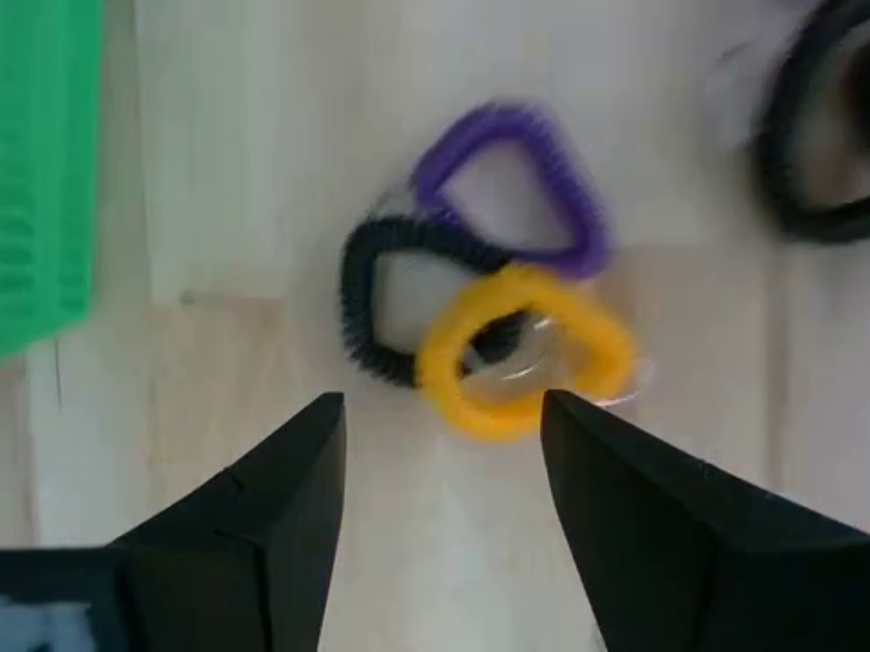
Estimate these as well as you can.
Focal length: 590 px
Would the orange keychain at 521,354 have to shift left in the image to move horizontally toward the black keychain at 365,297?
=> Yes.
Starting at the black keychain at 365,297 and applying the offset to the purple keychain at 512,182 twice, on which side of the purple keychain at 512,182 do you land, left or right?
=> Right.
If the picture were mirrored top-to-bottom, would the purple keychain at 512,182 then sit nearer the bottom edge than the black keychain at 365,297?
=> Yes.
